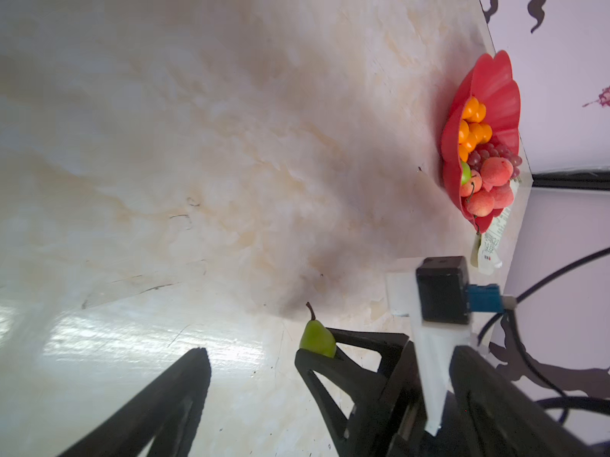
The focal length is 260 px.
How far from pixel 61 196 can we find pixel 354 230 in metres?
0.236

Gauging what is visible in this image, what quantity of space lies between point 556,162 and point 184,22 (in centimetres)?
95.7

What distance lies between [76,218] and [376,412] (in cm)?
20.3

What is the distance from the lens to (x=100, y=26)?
0.489 feet

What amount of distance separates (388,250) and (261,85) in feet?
0.779

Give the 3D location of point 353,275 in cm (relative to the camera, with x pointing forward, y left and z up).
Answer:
(30.3, -5.9, -5.2)

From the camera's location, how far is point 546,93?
0.509 m

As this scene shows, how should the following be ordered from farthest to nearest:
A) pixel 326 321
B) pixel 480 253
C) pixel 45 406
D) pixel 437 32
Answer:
pixel 480 253 > pixel 437 32 > pixel 326 321 > pixel 45 406

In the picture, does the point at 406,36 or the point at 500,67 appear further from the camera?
the point at 500,67

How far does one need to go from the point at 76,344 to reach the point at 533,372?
0.923 meters

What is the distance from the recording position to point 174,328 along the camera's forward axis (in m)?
0.199

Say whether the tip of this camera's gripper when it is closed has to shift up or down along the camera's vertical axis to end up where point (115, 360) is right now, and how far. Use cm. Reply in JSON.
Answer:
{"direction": "down", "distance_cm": 3.3}

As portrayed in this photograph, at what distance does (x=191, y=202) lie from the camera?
7.51 inches

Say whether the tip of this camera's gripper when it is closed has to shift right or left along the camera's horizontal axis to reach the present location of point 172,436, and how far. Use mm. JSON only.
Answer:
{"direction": "left", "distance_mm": 48}

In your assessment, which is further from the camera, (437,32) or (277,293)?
(437,32)

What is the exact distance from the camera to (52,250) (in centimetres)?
15.6

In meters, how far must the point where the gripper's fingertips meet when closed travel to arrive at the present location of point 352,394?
0.095

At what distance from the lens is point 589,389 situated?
0.553 meters

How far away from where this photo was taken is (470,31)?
1.220ft

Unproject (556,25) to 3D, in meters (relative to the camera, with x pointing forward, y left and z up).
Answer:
(0.399, -0.446, 0.337)

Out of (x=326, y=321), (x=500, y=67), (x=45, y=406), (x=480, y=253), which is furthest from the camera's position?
(x=480, y=253)

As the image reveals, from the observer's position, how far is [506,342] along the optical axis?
0.695 m

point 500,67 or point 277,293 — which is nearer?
point 277,293

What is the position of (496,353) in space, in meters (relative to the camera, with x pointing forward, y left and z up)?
(0.703, -0.554, -0.339)

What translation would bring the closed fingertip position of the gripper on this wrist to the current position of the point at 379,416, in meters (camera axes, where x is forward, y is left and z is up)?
(0.057, -0.037, -0.057)

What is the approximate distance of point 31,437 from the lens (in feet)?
0.545

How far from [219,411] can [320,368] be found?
0.339 ft
